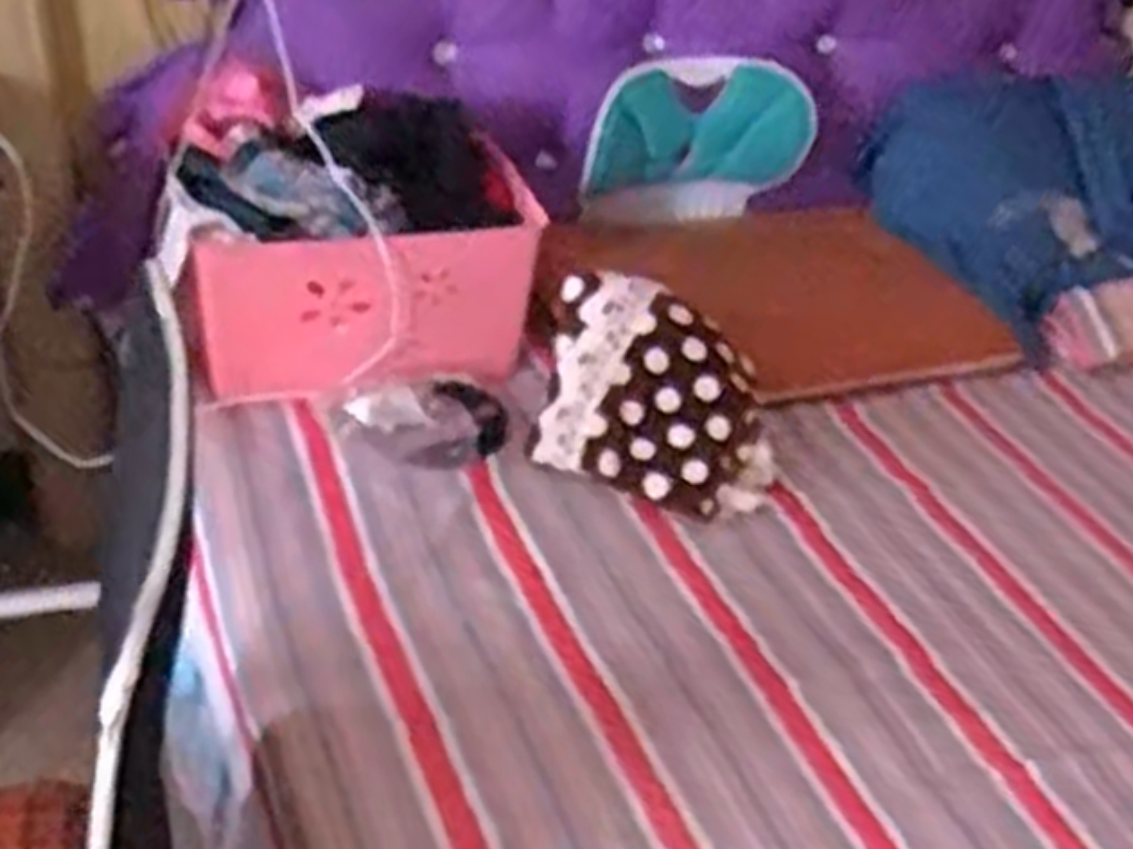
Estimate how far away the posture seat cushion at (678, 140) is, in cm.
191.7
